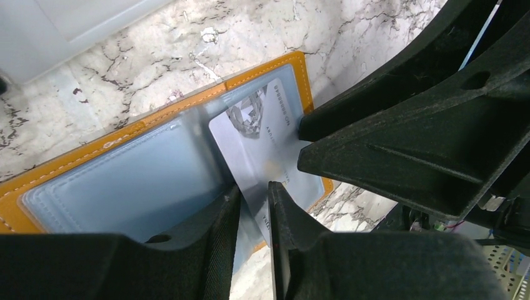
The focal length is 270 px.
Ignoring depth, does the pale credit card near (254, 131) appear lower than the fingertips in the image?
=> no
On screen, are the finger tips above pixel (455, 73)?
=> no
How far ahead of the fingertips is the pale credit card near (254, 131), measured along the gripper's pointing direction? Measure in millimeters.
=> ~23 mm
